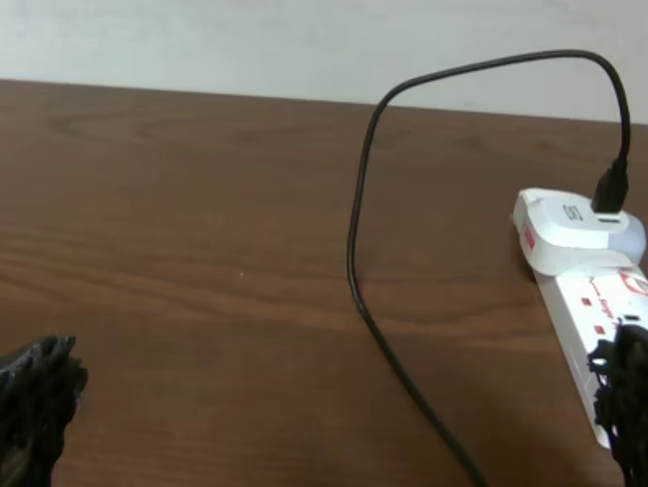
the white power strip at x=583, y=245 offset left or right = right: 15.2 cm
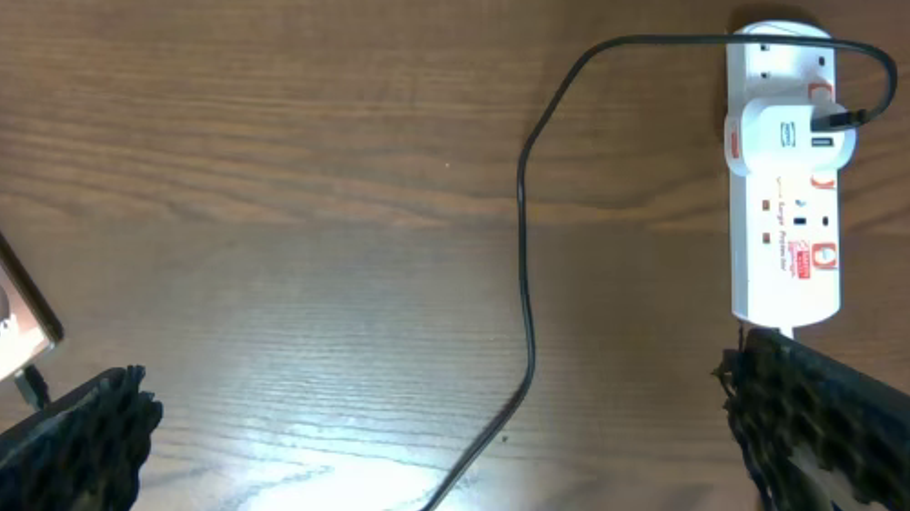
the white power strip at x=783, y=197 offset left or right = right: 24.5 cm
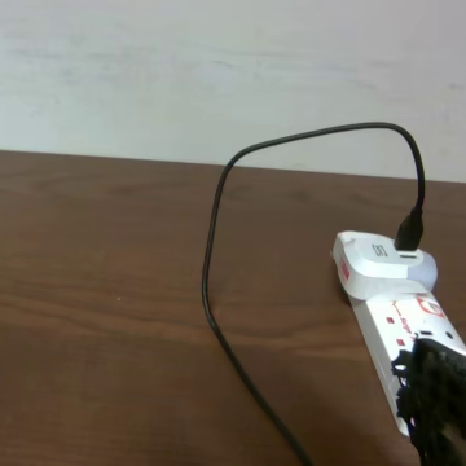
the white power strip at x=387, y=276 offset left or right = right: 15.2 cm
